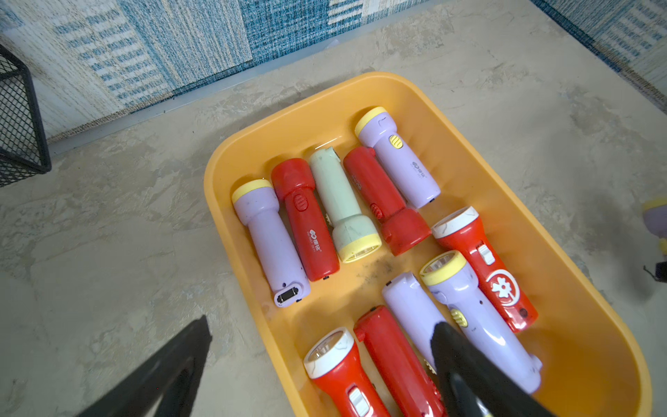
Input: Wider than 20 mm? I mean the lilac flashlight at pixel [253, 197]. True or false?
Output: true
Input: What's the depth to the red-and-white flashlight at pixel [332, 362] (millimetres)? Roughly is fine.
Output: It's 189 mm away.
Input: What distance separates the red flashlight at pixel [404, 229] from the camera (millimetres)? Roughly is fine.
Output: That's 233 mm.
Input: Please estimate the real-world length of the lilac flashlight at pixel [253, 197], taking its longest visible dimension. (in millimetres) Roughly is fine.
Output: 119 mm.
